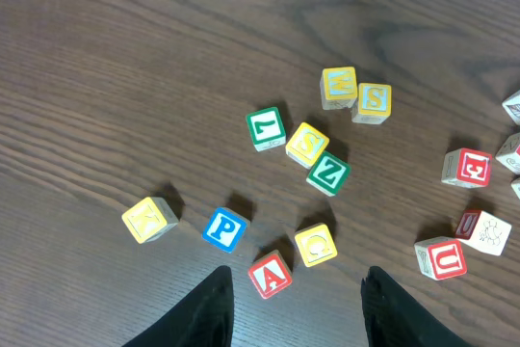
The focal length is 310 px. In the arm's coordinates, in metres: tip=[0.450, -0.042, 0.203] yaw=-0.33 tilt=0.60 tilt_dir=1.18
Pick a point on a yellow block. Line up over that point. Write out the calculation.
Yellow block: at (314, 239)
Where the gripper would land: (285, 239)
Gap right in the picture ~ 0.025 m
Gap up in the picture ~ 0.001 m
Picture right, in the arm's axes = (cos(yaw), sin(yaw)) = (cos(-0.33), sin(-0.33)) = (0.946, -0.324)
Picture up, in the arm's axes = (-sin(yaw), cos(yaw)) = (0.324, 0.946)
Move = gap right * picture right + gap up * picture up = 0.025 * (0.946, -0.324) + 0.001 * (0.324, 0.946) = (0.024, -0.007) m
Goal = tip + move = (0.450, -0.042) + (0.024, -0.007) = (0.474, -0.049) m
Length of the move = sqrt(0.024**2 + (-0.007)**2) = 0.025 m
Already lined up (within 0.02 m)? 0.025 >= 0.02, so no
